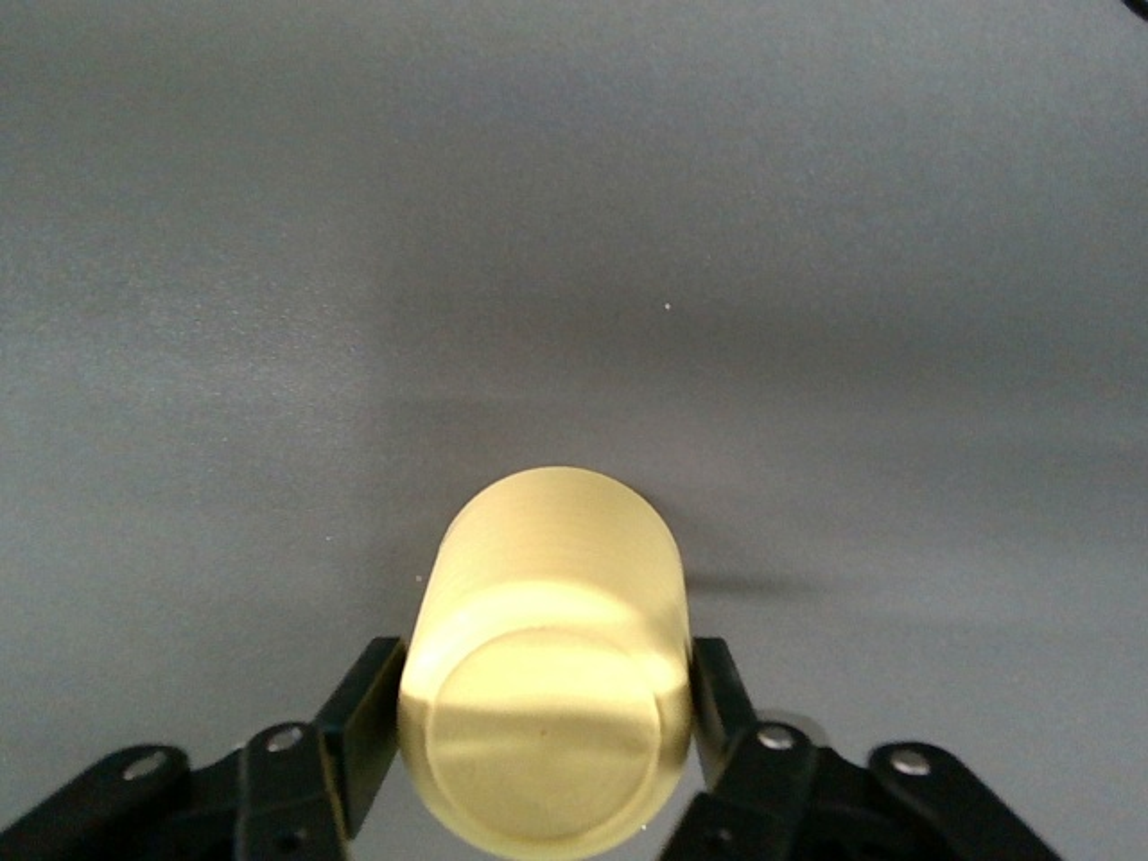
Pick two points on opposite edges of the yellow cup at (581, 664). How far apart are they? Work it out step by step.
True span ≈ 5.5 cm
Edge pixels: (406, 664), (687, 664)
Span in pixels = 687 − 406 = 281 px
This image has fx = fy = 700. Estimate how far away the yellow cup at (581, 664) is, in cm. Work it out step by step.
Depth = focal length × true span ÷ span in pixels = 700 × 5.5 ÷ 281 = 13.7 cm
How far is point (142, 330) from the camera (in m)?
0.204
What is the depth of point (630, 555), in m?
0.154
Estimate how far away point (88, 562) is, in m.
0.210
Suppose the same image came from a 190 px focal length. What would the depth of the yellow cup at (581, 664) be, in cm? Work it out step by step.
Depth = focal length × true span ÷ span in pixels = 190 × 5.5 ÷ 281 = 3.7 cm
